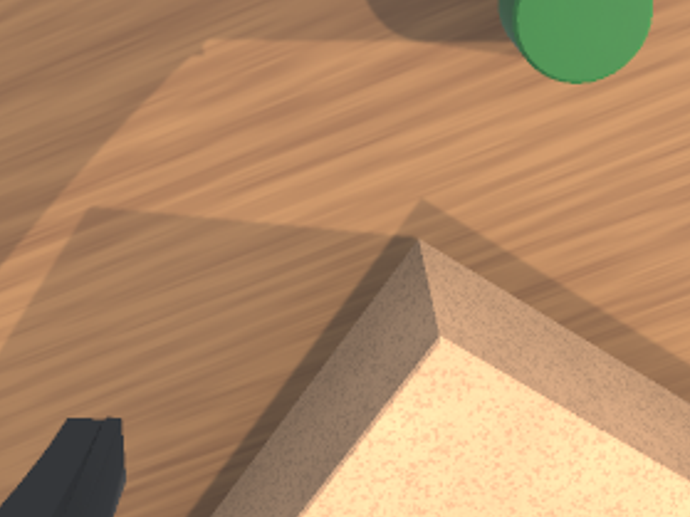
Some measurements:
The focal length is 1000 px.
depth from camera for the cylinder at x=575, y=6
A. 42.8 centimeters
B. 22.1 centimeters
B
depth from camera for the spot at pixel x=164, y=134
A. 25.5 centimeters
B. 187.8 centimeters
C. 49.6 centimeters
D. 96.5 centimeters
A
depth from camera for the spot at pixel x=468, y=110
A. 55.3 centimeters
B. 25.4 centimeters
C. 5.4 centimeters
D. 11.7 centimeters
B
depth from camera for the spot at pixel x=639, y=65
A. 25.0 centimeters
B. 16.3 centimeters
A
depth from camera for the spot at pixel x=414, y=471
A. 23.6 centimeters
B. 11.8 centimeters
A
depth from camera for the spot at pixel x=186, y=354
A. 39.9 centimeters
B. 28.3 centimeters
B
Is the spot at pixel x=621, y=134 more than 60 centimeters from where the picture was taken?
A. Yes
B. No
B
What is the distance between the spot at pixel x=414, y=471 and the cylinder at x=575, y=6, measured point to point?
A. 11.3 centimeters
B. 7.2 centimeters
A
